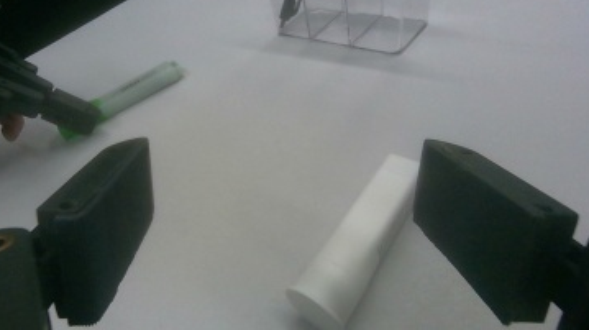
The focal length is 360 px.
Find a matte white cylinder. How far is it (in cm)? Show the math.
Position in the image: (358, 248)
Edges: (340, 224), (383, 257)
Size in the image = √((383 − 340)² + (257 − 224)²) = 54 px
Real size ≈ 2.2 cm
Depth = focal length × real size / size in the image = 360 × 2.2 / 54 = 14.7 cm
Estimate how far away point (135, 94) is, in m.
0.32
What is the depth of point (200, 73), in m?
0.34
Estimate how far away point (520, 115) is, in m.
0.21
